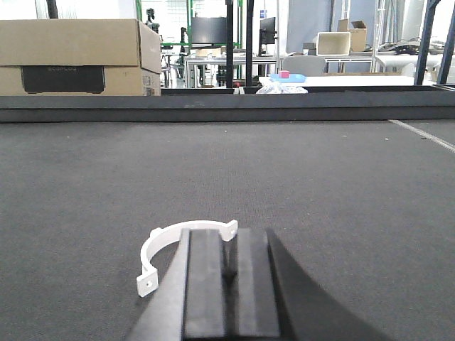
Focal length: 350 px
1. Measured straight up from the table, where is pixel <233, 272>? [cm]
18.0
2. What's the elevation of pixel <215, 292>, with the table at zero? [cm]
18.0
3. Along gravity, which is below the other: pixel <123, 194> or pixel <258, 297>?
pixel <123, 194>
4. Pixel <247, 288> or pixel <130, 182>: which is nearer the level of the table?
pixel <130, 182>
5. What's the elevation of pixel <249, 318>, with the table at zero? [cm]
17.9
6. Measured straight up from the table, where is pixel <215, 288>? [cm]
18.0
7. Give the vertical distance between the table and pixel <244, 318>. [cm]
17.9
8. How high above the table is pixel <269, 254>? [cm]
18.1
